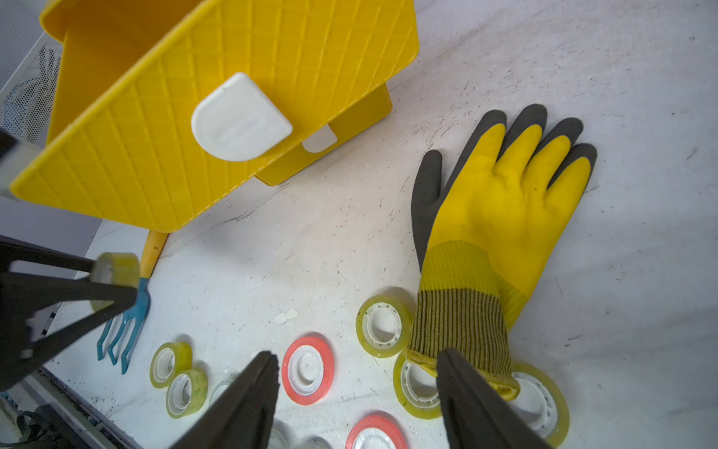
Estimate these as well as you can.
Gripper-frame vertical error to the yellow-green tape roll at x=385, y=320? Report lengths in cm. Move 9.8 centimeters down.
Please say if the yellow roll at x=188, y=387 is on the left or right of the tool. The answer is left.
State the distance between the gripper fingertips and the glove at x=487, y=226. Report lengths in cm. 15.2 centimeters, roughly.
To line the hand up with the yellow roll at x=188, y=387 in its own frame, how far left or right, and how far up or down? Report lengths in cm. Move 19.6 centimeters left and 20.7 centimeters down.
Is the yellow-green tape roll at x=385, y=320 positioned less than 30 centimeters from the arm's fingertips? Yes.
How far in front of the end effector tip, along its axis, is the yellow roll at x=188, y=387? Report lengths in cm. About 11.6 centimeters, forward only.
